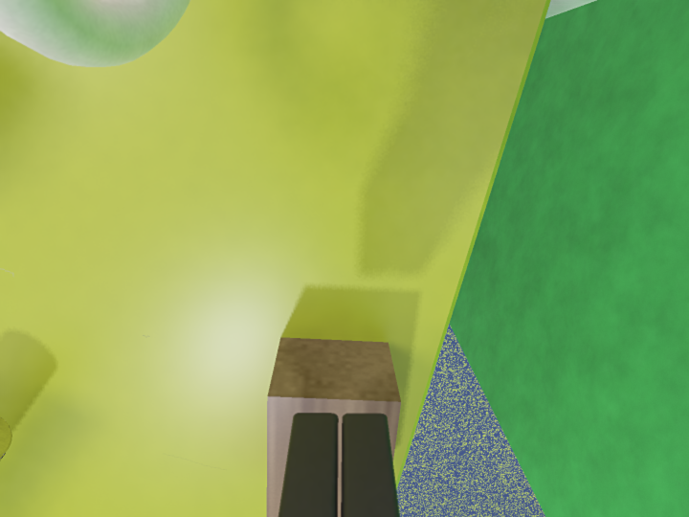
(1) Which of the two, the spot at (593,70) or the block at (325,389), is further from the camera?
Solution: the spot at (593,70)
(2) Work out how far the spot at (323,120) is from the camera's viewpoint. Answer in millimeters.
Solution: around 125 millimeters
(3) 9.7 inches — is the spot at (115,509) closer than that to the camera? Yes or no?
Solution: yes
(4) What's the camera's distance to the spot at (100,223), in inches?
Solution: around 5.3 inches
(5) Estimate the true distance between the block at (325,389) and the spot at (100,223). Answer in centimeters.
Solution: around 8.4 centimeters
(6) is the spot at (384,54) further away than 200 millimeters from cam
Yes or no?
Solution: no
